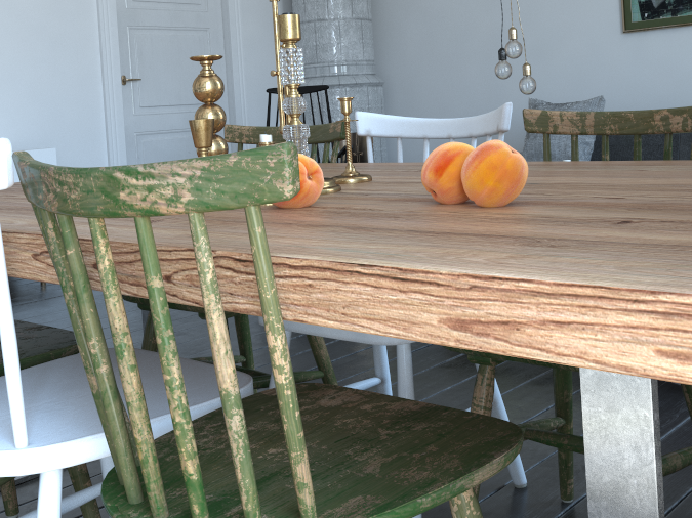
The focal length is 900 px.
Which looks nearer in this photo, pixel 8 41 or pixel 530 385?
pixel 530 385

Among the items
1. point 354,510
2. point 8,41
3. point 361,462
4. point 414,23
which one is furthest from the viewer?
point 414,23

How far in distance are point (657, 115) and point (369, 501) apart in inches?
41.9

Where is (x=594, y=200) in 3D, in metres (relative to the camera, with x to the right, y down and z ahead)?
(0.32, -0.08, 1.16)

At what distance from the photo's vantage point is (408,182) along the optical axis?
1602mm

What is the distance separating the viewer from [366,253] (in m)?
0.84

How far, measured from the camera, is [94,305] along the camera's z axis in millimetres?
985

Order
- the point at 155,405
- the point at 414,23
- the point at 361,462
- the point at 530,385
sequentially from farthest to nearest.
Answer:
the point at 414,23, the point at 530,385, the point at 155,405, the point at 361,462

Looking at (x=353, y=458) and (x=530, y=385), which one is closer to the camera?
(x=353, y=458)

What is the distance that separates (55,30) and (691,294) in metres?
5.56

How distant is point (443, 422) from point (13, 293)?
4107 millimetres

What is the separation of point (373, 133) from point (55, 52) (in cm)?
400

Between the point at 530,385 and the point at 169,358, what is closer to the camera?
the point at 169,358

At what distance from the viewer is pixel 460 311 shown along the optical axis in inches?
28.6

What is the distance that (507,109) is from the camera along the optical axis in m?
1.88

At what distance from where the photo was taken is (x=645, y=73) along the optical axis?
214 inches

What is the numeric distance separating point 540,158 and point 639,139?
357 cm

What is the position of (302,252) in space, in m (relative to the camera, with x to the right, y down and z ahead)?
(-0.04, -0.01, 0.87)

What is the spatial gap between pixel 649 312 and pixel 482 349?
0.49 feet

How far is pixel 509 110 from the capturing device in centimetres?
188

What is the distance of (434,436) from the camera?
1.15 meters

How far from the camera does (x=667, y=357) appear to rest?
61cm

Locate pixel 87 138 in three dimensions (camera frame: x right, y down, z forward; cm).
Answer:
(-163, -77, 580)
